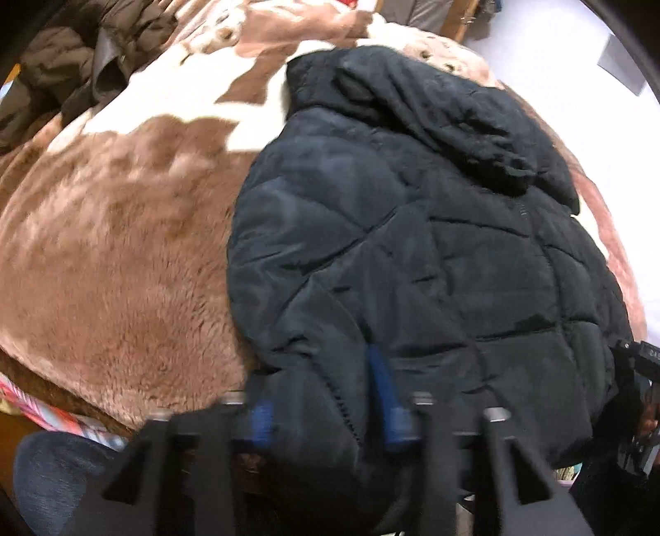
Q: What is the range offset of the point at 524,343 behind the point at 261,419?
A: 2.0 inches.
Q: depth of the point at 114,330
A: It's roughly 4.0 inches from the lens.
Q: I want to know how far the point at 206,314 is from the camera.
A: The depth is 4.6 inches.
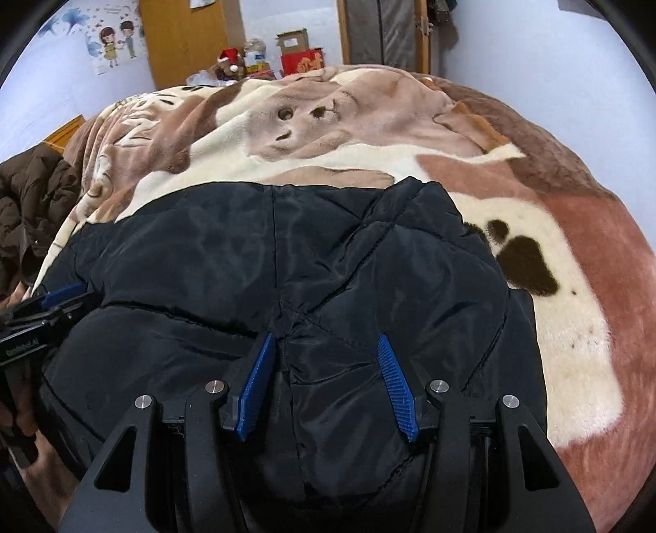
Q: What is the range offset of the point at 265,144 behind the point at 186,230?
A: 10.1 inches.
Q: depth of the point at 266,313
A: It's roughly 5.2 inches from the lens.
Q: I want to know how far the point at 193,80 is from the camera.
A: The depth is 49.8 inches.
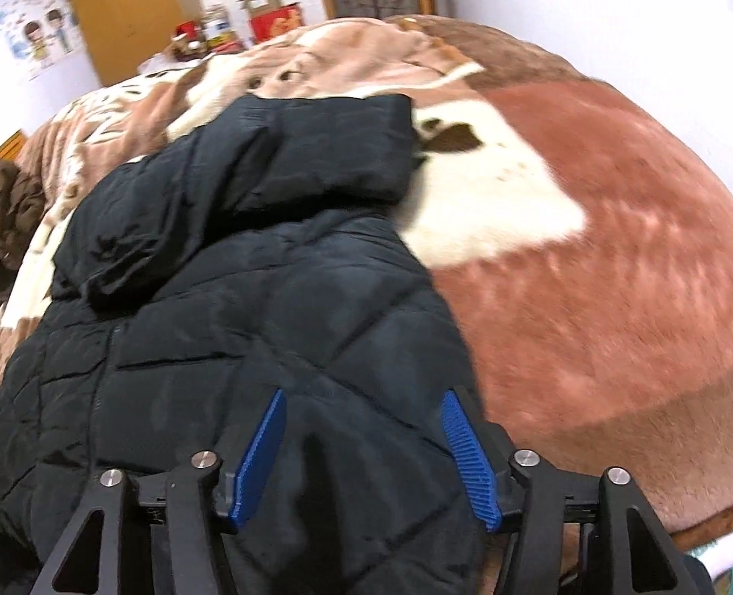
Q: What is the range offset of the point at 572,327 behind the point at 464,560?
A: 3.3 inches.
Q: depth of the point at 634,333
A: It's roughly 6.3 inches from the lens.
Q: I want to know how far the point at 236,308 is from the camera.
A: The depth is 8.2 inches.
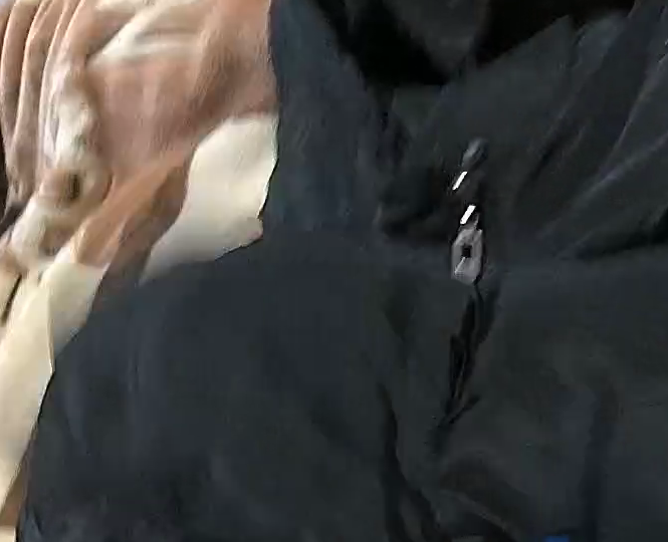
Q: What is the range offset of the point at 536,150 behind the point at 555,372?
A: 3.1 inches.
Q: depth of the point at 50,23
A: It's roughly 27.9 inches from the lens.
Q: I want to know how far the point at 417,242 is from the camera.
A: The depth is 10.5 inches.
